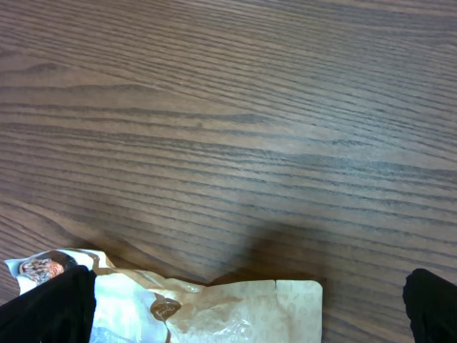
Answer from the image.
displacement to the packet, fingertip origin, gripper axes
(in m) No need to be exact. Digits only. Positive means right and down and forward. -0.07, +0.10, +0.08
